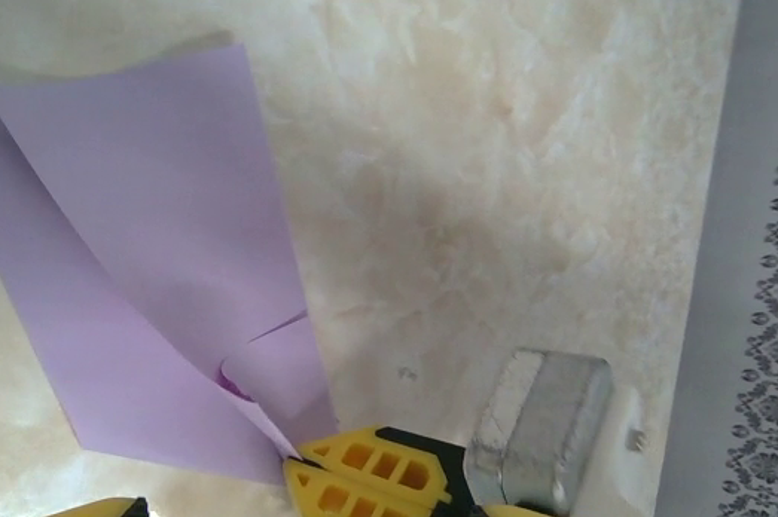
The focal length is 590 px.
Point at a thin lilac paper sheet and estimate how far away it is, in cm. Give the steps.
Location: (122, 193)
Edges: (86, 79), (183, 465)
Size in pixels = sqrt((183 - 86)^2 + (465 - 79)^2) = 398 px
True size ≈ 12.9 cm
Distance from the camera = focal length * true size / size in pixels = 590 * 12.9 / 398 = 19.1 cm
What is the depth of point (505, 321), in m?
0.34
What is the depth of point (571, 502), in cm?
12.1
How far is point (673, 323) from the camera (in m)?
0.55
